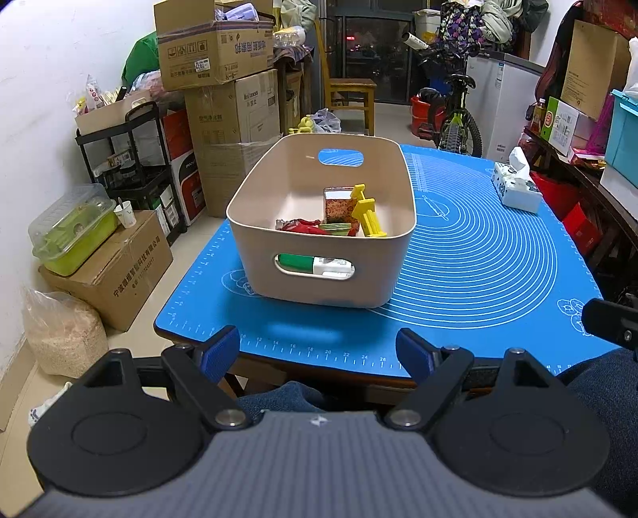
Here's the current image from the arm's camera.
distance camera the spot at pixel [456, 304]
34.9 cm
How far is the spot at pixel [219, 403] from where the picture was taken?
6.3 cm
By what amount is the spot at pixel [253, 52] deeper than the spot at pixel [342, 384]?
62.8 cm
